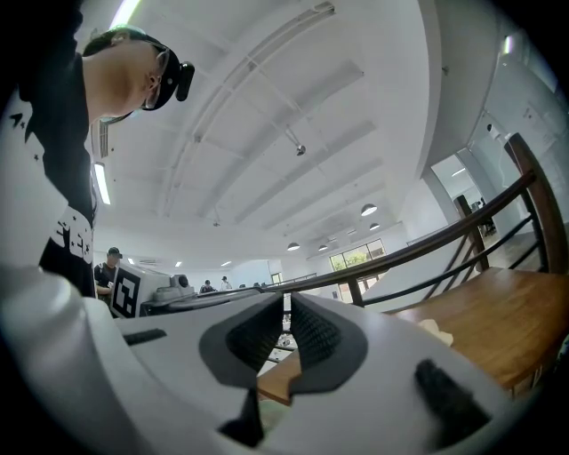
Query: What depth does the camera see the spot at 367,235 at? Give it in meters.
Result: Roughly 6.250 meters.
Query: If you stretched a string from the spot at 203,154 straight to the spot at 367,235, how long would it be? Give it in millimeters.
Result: Somewhere around 7322 millimeters.
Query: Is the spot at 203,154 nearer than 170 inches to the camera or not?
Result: yes
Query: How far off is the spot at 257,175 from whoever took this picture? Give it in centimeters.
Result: I'd estimate 356.1 centimeters.
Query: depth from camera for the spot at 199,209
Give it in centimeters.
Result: The depth is 402.1 centimeters.
